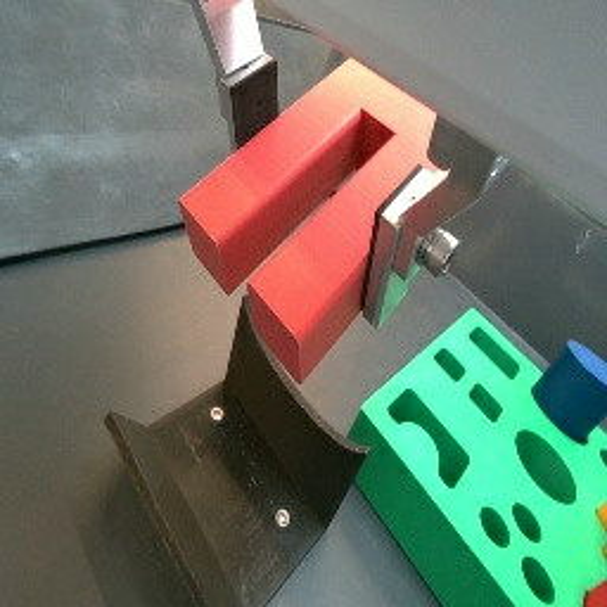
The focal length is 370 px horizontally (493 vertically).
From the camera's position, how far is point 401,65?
7.1 centimetres

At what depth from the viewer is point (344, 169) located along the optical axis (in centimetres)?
16.4

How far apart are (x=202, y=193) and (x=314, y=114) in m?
0.053

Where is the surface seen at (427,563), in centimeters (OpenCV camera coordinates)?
(9.3, 13.8, 26.0)

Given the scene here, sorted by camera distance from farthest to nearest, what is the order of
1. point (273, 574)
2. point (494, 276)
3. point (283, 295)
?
point (494, 276) > point (273, 574) > point (283, 295)

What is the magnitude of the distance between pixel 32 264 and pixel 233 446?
0.220 m

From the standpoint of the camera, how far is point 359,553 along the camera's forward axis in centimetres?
26.3

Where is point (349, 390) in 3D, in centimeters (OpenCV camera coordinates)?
(5.1, 6.3, 35.9)

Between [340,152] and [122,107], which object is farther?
[122,107]

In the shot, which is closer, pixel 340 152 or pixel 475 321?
pixel 340 152

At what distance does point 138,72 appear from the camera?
404 mm

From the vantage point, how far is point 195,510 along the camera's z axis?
0.778 feet

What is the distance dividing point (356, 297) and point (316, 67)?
567mm

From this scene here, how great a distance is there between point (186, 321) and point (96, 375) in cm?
8.6

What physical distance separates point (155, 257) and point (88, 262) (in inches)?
2.41

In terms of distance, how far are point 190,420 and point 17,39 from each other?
0.305 metres

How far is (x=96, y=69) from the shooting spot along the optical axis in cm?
37.4

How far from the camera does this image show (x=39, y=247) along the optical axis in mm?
325

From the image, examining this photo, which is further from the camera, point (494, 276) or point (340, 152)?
point (494, 276)

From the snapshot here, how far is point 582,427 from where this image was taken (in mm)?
334

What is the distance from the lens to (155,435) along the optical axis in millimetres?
259

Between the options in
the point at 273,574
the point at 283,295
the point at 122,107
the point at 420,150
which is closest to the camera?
the point at 283,295

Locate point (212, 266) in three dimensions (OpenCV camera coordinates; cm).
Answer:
(-3.2, -1.1, 14.2)
